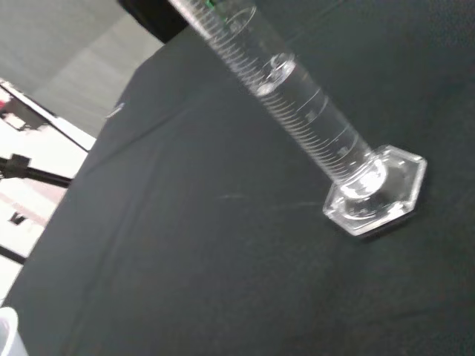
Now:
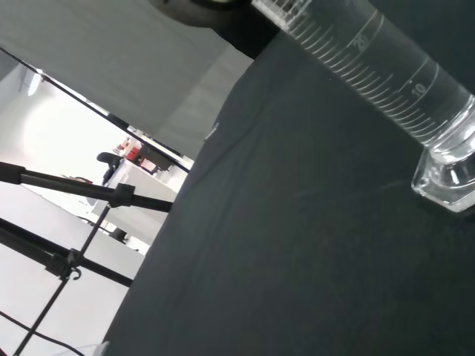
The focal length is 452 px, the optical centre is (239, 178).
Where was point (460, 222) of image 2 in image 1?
[358, 242]
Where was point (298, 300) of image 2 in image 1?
[225, 290]
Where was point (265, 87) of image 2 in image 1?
[179, 80]
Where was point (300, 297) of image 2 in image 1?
[227, 287]
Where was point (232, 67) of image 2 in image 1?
[128, 37]
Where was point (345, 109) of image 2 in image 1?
[264, 127]
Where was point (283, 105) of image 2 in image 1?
[200, 105]
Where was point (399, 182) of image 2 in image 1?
[312, 203]
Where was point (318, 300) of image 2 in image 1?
[243, 291]
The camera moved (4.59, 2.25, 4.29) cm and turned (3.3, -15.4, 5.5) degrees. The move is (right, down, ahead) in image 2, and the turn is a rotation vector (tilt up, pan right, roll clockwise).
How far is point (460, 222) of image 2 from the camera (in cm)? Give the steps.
In image 1: (358, 242)
Lens distortion: small
Without the rotation = (358, 242) rotated by (-3.3, 15.4, -5.5) degrees = (511, 259)
Shift in x = 511 - 460 = 51 px
Pixels from centre = 511 - 239 = 272 px
Depth = (focal length * move right - pixels from centre * move ahead) / shift = (452 * 4.59 - 272 * 4.29) / 51 = (2074.68 - 1166.88) / 51 = 907.8 / 51 = 17.8 cm
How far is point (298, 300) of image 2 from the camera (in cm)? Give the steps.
In image 1: (225, 290)
Lens distortion: small
Without the rotation = (225, 290) rotated by (-3.3, 15.4, -5.5) degrees = (362, 317)
Shift in x = 362 - 298 = 64 px
Pixels from centre = 362 - 239 = 123 px
Depth = (focal length * move right - pixels from centre * move ahead) / shift = (452 * 4.59 - 123 * 4.29) / 64 = (2074.68 - 527.67) / 64 = 1547.01 / 64 = 24.2 cm
